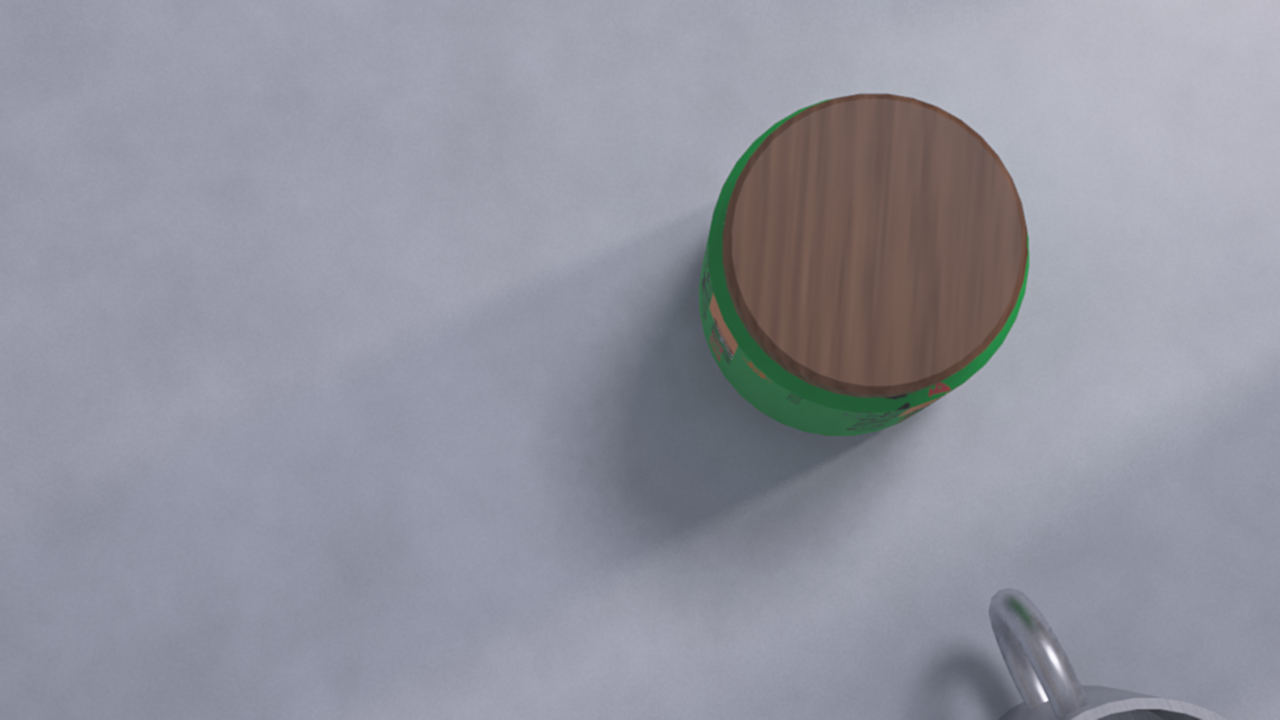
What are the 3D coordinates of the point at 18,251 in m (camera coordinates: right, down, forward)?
(-0.195, -0.034, 0.729)

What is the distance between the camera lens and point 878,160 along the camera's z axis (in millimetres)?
612

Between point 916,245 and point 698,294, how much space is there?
0.131 metres

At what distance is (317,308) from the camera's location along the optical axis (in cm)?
72.8

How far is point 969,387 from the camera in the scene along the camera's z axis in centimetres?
72.5

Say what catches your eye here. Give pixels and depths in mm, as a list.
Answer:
- jar [862,263]: 609 mm

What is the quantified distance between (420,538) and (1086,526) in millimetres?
207

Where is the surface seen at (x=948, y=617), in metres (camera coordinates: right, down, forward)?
(0.096, 0.080, 0.718)

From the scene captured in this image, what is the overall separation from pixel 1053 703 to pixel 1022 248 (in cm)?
13.0

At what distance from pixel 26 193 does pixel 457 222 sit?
0.447 ft

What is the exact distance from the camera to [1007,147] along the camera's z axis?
73.3 cm

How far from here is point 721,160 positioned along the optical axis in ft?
2.403

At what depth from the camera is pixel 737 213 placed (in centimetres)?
61.0

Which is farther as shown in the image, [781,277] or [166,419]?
[166,419]

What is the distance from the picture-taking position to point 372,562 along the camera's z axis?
720mm

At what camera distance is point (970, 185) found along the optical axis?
61.1cm

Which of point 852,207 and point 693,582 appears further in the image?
point 693,582
